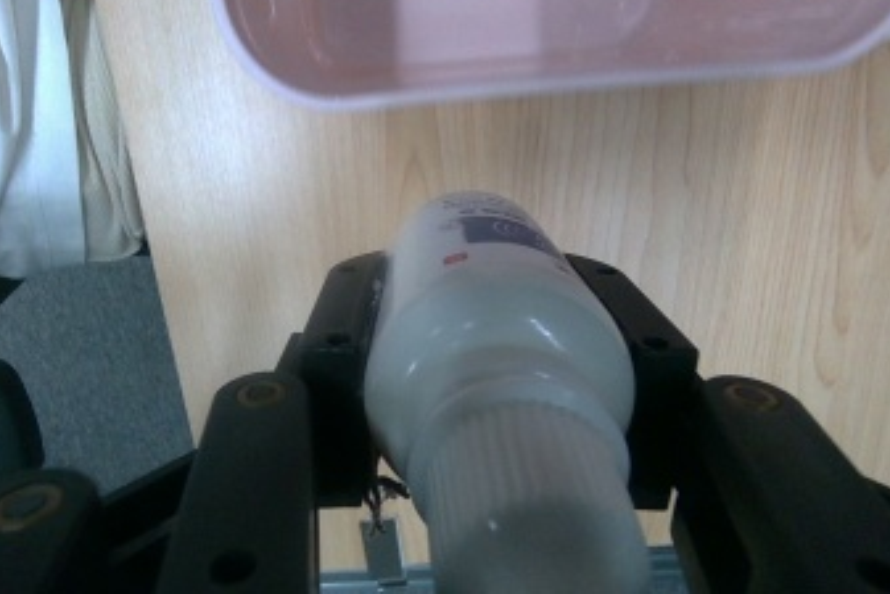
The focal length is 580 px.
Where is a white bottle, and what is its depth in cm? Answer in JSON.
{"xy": [497, 381], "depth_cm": 6.5}
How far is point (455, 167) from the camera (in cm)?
26.1
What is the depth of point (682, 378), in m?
0.08
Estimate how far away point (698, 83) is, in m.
0.25
